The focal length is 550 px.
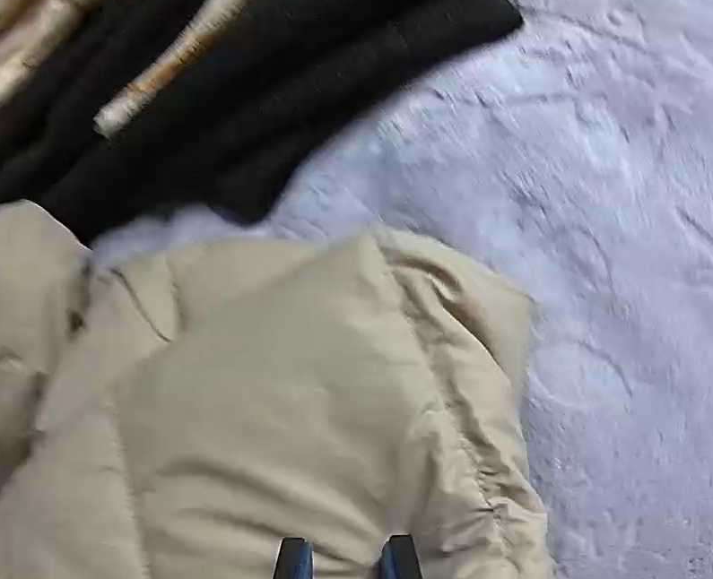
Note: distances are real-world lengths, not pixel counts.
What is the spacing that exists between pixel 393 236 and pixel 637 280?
6.6cm

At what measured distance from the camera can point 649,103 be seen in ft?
0.50

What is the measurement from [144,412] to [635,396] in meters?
0.14

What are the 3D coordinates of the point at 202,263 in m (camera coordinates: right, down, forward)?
(-0.055, -0.011, 0.195)

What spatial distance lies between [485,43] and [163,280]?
152 mm

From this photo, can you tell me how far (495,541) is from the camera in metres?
0.10

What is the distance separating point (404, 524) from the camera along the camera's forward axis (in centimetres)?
11.0

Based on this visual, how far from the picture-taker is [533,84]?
18.1cm

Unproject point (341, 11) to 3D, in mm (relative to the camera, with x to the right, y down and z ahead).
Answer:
(-5, -111, 199)

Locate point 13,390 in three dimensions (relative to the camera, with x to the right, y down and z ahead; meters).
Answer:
(-0.143, 0.035, 0.196)

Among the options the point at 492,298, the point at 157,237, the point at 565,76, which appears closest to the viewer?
the point at 492,298

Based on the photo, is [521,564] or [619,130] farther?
[619,130]

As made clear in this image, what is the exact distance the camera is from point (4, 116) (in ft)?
0.89

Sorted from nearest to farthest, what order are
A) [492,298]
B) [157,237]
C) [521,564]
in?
[521,564] < [492,298] < [157,237]

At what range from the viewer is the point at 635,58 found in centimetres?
16.2

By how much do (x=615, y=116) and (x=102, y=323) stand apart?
0.19 metres

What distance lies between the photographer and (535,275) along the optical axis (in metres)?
0.15

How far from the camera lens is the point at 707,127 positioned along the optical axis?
0.456 feet

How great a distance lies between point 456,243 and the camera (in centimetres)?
17.2

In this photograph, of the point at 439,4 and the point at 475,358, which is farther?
the point at 439,4

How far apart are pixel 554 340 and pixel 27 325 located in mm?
200

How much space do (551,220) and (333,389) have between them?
8.2 cm

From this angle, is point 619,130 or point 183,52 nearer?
point 619,130
